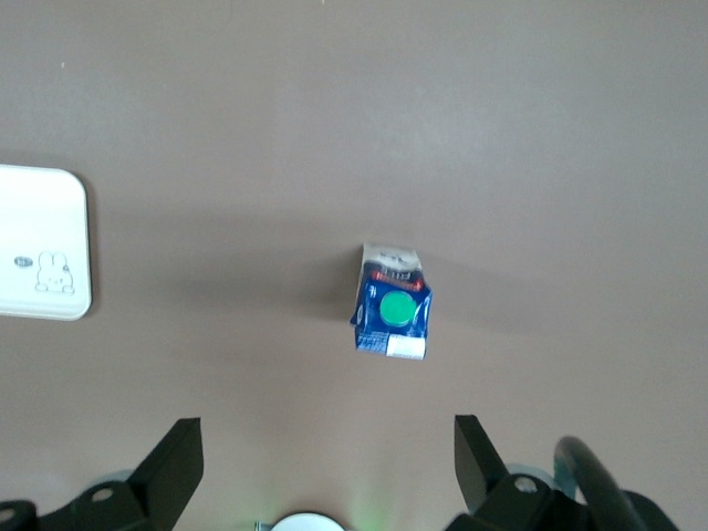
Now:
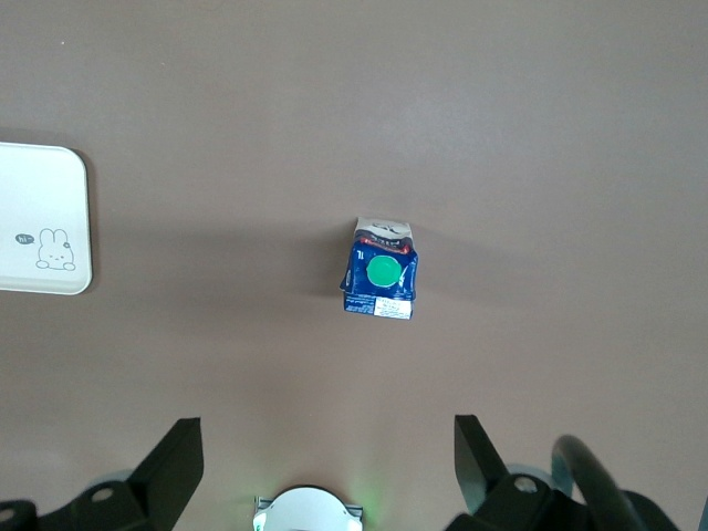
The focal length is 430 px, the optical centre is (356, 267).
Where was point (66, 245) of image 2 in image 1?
[66, 268]
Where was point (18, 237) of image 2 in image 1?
[17, 260]
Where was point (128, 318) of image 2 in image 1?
[128, 341]
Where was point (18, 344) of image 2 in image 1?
[16, 367]
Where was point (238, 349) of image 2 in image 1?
[239, 374]
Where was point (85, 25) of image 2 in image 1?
[86, 47]
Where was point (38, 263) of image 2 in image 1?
[37, 287]
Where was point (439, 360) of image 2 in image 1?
[444, 387]
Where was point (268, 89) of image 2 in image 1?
[272, 112]
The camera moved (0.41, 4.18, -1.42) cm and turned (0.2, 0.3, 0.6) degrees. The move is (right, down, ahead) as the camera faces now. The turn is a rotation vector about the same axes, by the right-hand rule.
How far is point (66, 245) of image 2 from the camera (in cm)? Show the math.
Same point in image 1: (66, 268)
Lens distortion: small
Without the rotation = (66, 268) rotated by (-0.2, -0.3, -0.6) degrees = (63, 273)
Parallax in y = 273 - 245 = 28 px
Pixels from centre = 273 - 267 = 6 px
Depth = (focal length * move down - pixels from centre * move ahead) / parallax = (430 * 4.18 - 6 * (-1.42)) / 28 = (1797.4 - (-8.52)) / 28 = 1805.92 / 28 = 64.5 cm
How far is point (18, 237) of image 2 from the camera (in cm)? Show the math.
Same point in image 1: (17, 260)
Lens distortion: small
Without the rotation = (17, 260) rotated by (-0.2, -0.3, -0.6) degrees = (13, 265)
Parallax in y = 265 - 237 = 28 px
Pixels from centre = 265 - 267 = -2 px
Depth = (focal length * move down - pixels from centre * move ahead) / parallax = (430 * 4.18 - (-2) * (-1.42)) / 28 = (1797.4 - 2.84) / 28 = 1794.56 / 28 = 64.1 cm
